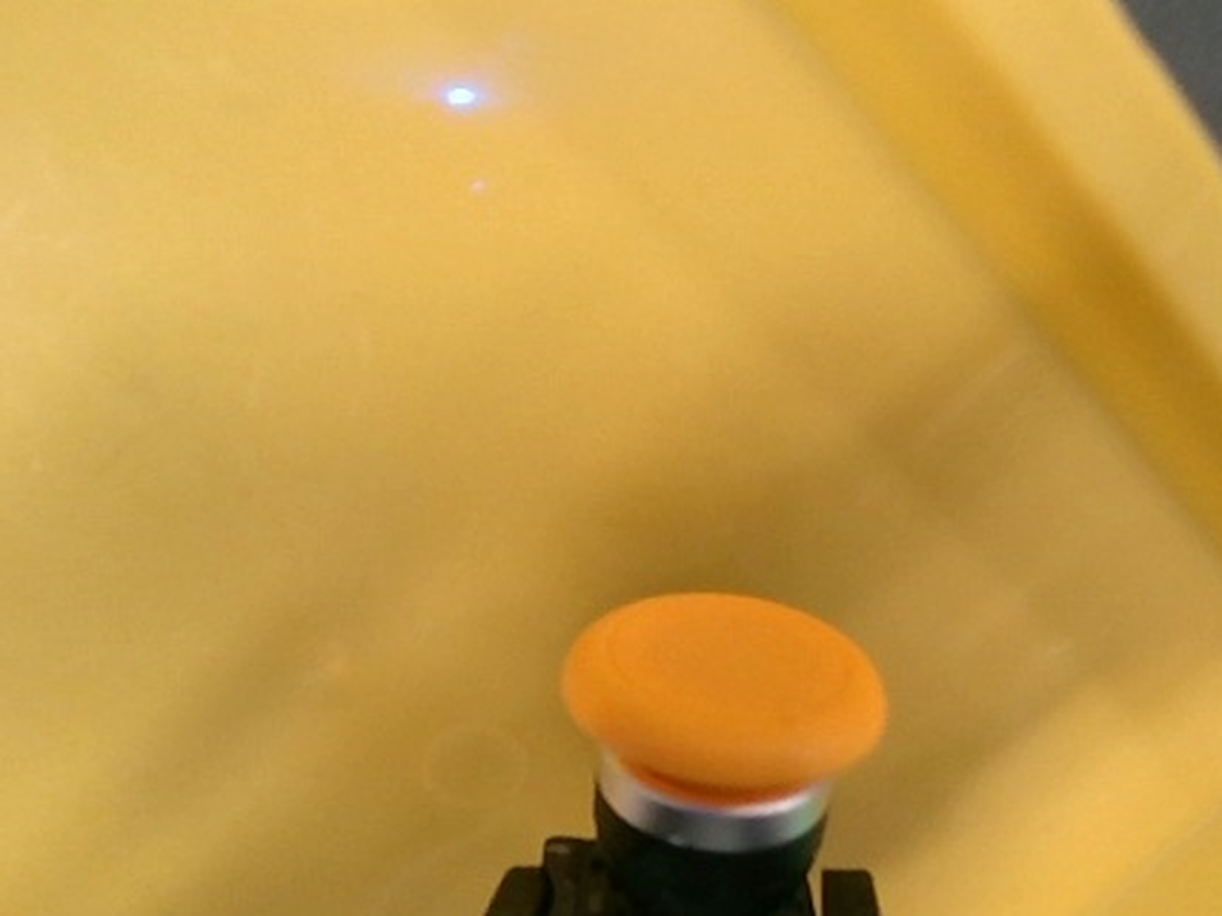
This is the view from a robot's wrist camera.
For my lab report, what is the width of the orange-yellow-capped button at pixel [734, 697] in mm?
about 38mm
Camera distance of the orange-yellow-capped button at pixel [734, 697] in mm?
about 130mm
